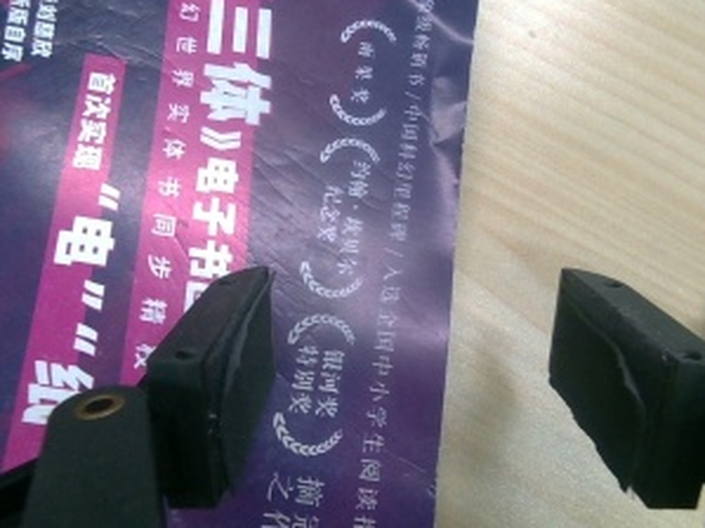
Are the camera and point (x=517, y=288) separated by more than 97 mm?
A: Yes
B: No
A
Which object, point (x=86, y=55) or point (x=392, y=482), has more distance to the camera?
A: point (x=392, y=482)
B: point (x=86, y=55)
B
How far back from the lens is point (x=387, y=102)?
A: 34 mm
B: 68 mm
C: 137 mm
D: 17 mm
C
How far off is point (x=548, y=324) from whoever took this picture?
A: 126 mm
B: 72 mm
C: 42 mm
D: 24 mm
A
